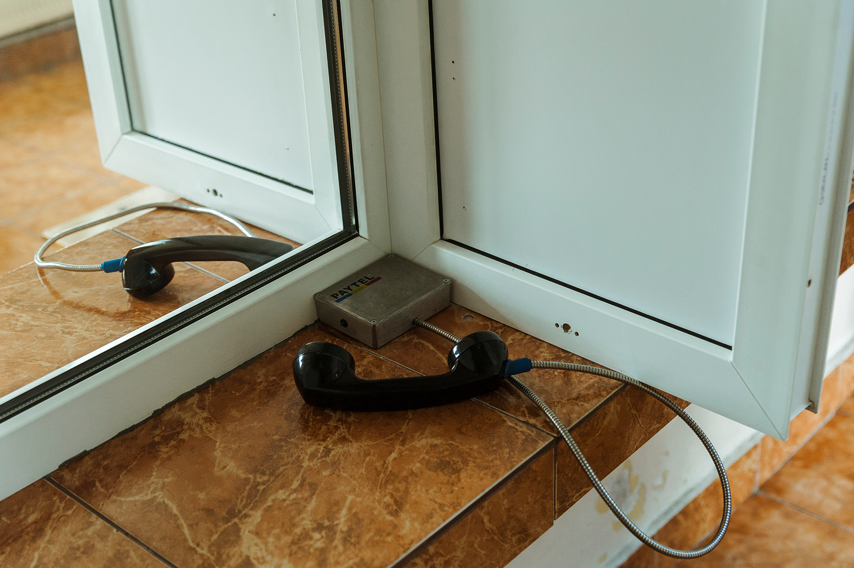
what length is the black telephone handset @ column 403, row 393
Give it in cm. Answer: Around 19.9 cm, longest side.
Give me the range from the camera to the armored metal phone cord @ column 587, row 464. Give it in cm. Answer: The depth is 115.2 cm.
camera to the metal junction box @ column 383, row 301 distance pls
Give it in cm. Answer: Approximately 131.8 cm.
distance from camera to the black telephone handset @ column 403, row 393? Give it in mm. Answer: Close to 1191 mm.
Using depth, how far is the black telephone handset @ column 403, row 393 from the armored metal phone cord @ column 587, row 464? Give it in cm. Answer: About 18.6 cm, straight-line.
